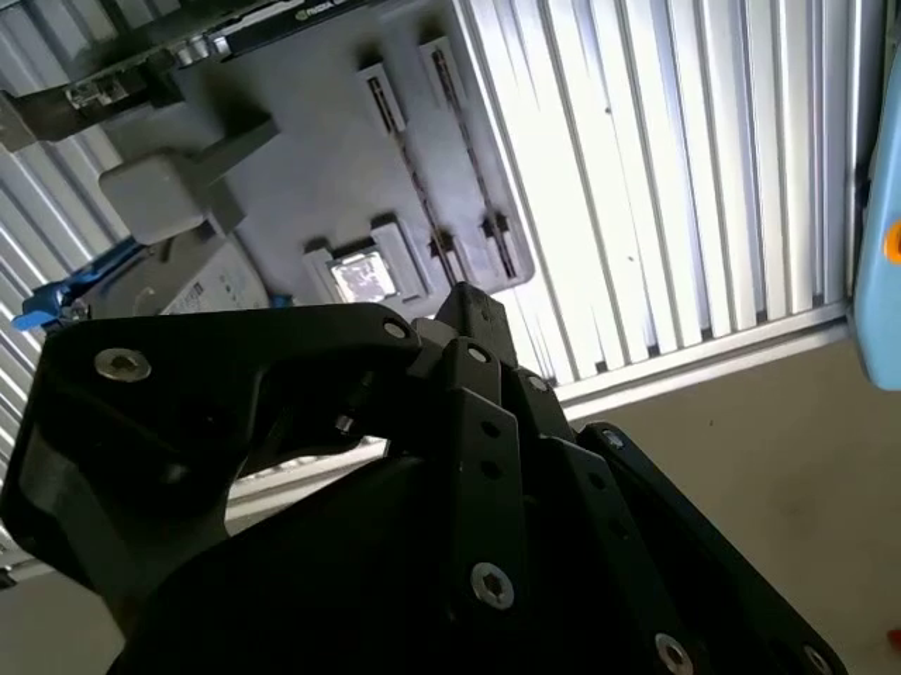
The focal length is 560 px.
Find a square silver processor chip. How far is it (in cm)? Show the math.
Location: (361, 274)
Endpoints: (338, 289), (387, 269)
Span in the image = √((387 − 338)² + (289 − 269)²) = 53 px
True span ≈ 3.5 cm
Distance = focal length × true span ÷ span in the image = 560 × 3.5 ÷ 53 = 37.0 cm
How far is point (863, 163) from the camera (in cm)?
34.5
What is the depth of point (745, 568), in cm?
8.8
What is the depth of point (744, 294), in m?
0.391
